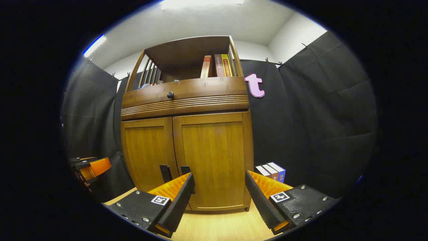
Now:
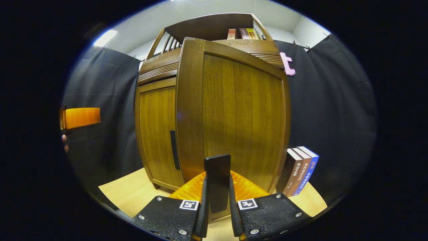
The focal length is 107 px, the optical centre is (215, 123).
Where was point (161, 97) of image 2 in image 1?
[145, 135]
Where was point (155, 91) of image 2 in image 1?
[139, 128]
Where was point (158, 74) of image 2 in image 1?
[140, 112]
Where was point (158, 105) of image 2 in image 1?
[144, 141]
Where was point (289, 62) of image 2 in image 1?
[259, 83]
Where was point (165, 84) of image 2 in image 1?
[148, 124]
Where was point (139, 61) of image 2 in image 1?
[117, 81]
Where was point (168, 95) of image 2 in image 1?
[151, 134]
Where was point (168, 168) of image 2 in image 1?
hidden
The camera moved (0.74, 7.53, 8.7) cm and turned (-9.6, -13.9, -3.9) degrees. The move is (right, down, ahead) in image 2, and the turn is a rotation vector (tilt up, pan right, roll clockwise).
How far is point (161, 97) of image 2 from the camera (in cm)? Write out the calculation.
Same point in image 1: (145, 135)
Lens distortion: too large to triangulate
Depth ~ 33.5 cm
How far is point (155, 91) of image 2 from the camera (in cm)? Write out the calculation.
Same point in image 1: (139, 128)
Lens distortion: too large to triangulate
Depth ~ 33.4 cm
